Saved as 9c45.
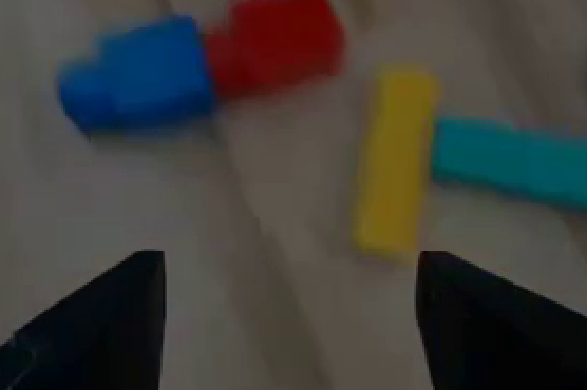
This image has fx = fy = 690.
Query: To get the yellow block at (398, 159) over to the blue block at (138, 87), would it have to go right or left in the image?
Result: left
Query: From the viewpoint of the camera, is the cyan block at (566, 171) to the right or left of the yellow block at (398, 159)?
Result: right
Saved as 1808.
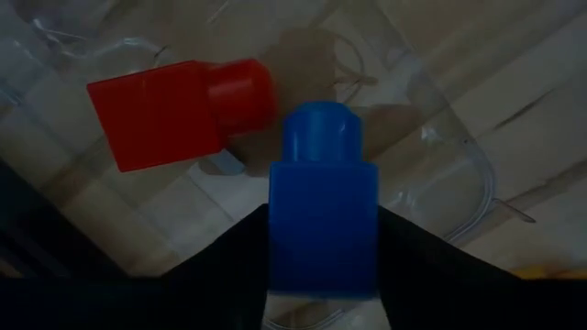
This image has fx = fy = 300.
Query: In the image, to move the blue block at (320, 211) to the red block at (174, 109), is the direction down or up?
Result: up
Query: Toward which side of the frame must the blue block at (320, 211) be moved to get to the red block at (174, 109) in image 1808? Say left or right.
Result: left
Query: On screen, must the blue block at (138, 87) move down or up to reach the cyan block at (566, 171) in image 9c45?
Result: down
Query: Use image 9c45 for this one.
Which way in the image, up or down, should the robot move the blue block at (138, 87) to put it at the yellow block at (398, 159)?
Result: down
